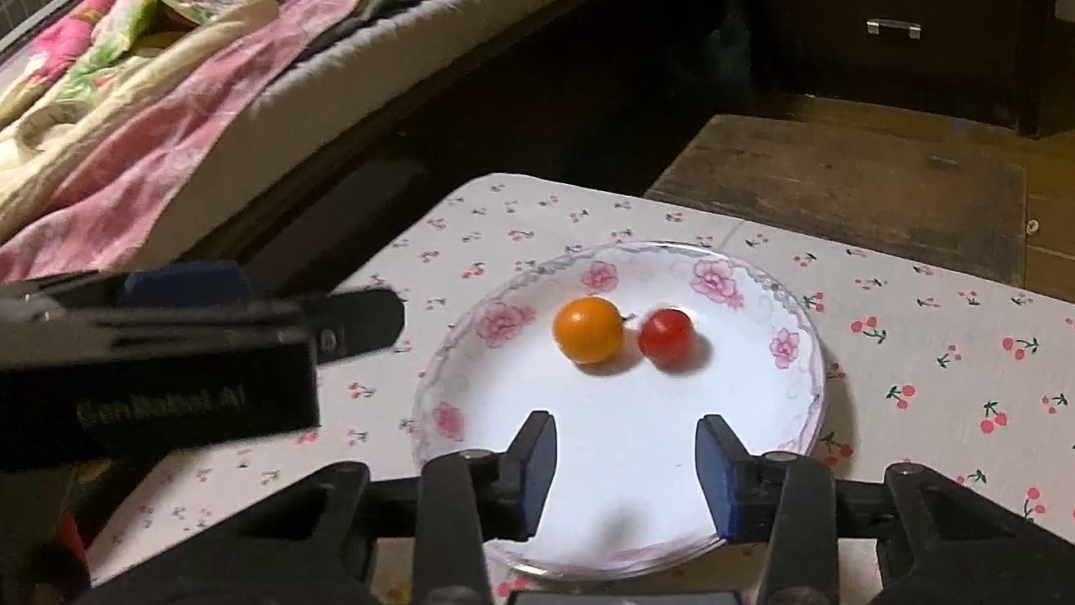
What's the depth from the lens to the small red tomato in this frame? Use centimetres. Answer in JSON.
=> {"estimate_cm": 27.9}
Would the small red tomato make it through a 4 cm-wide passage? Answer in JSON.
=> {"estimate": true}
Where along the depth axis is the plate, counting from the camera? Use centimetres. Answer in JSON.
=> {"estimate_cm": 23.7}
